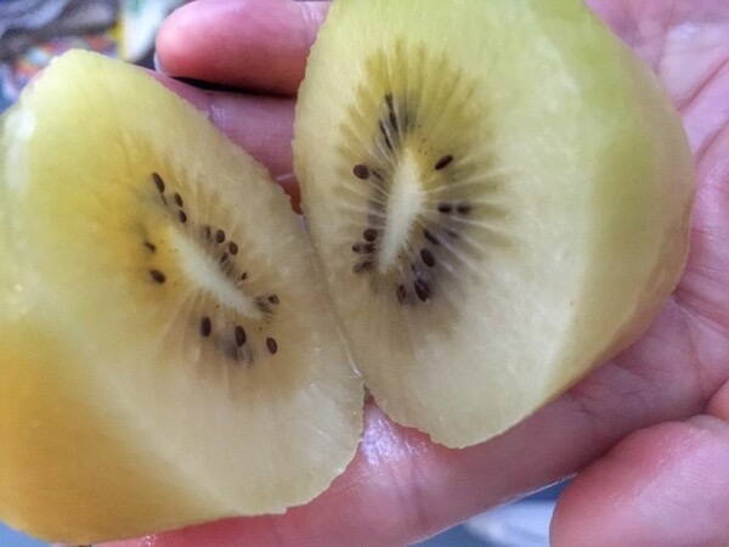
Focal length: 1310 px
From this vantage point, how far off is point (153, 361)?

12.5 centimeters.

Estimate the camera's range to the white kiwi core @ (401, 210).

13.9 centimeters.

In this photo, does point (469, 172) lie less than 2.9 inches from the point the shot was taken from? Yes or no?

No.

